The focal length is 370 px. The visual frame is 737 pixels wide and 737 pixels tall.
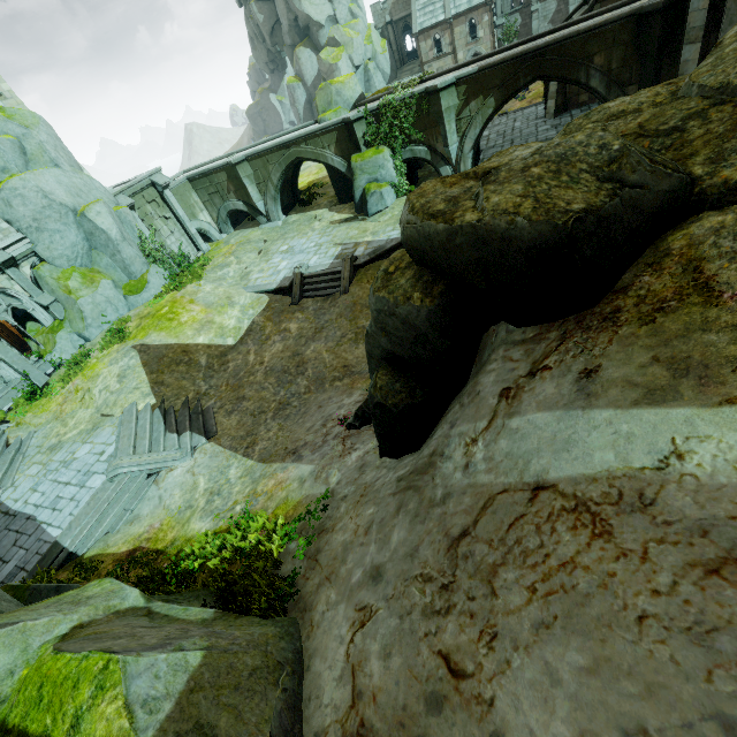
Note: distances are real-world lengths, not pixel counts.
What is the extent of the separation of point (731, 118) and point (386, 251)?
15.2 meters

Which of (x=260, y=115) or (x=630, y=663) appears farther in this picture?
(x=260, y=115)

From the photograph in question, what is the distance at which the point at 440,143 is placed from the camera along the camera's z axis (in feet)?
70.2

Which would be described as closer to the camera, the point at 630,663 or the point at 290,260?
the point at 630,663

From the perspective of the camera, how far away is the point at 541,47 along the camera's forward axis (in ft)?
56.6

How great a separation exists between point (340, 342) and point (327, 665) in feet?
41.9

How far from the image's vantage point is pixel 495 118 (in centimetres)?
2930

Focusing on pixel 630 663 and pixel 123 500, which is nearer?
pixel 630 663

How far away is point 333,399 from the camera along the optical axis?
13602mm

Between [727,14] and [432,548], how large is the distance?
21.8 meters

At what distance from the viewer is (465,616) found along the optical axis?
321 centimetres

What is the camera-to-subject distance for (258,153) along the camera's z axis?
982 inches

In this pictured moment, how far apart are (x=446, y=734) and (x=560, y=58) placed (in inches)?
951

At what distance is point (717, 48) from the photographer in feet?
17.0

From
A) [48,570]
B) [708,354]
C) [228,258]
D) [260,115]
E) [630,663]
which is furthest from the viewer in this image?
[260,115]

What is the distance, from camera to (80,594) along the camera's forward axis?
518cm

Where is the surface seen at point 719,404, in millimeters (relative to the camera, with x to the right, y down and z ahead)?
(2567, 266, 2697)

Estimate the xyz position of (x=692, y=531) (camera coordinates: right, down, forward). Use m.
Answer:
(2.09, 1.05, 2.37)

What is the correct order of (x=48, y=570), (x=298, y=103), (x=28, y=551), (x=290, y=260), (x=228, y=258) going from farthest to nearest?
1. (x=298, y=103)
2. (x=228, y=258)
3. (x=290, y=260)
4. (x=28, y=551)
5. (x=48, y=570)

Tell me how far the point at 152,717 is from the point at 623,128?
337 inches

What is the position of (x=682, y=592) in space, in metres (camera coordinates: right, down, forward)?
(1.91, 1.37, 2.25)

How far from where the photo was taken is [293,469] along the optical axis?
33.8ft

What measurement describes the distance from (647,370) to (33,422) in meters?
23.3
